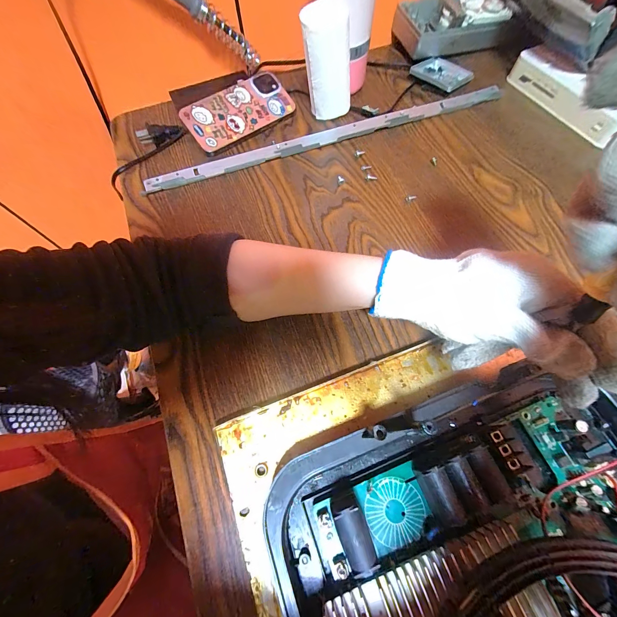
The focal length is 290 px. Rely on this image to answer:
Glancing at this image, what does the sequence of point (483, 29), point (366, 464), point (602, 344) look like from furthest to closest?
point (483, 29), point (366, 464), point (602, 344)

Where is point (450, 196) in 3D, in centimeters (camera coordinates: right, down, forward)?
(16.5, -13.0, 33.1)

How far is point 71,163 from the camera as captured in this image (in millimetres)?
496

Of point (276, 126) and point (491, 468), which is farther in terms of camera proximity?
point (276, 126)

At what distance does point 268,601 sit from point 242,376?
0.15 metres

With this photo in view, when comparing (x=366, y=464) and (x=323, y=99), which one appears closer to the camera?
(x=366, y=464)

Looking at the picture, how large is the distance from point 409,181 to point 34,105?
1.796 ft

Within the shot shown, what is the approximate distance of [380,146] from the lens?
1.197 feet

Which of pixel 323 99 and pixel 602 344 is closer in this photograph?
pixel 602 344

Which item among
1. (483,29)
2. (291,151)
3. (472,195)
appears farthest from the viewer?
(483,29)

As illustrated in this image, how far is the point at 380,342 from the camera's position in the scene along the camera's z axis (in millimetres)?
269

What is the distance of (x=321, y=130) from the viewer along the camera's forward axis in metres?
0.38

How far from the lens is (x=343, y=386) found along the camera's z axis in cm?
25.1

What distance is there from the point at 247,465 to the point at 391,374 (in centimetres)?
14.2

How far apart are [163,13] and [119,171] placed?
0.696ft

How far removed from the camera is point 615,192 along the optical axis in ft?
0.33

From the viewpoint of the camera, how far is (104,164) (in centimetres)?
50.9

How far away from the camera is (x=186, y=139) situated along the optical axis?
0.38 meters

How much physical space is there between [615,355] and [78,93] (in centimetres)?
66.3

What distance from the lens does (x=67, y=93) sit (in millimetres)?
410

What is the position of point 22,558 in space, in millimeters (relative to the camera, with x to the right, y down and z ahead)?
(-197, 172, 197)

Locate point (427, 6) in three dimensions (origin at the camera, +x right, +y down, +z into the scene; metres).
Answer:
(0.172, -0.436, 0.414)

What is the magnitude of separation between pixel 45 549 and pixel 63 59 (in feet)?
1.79
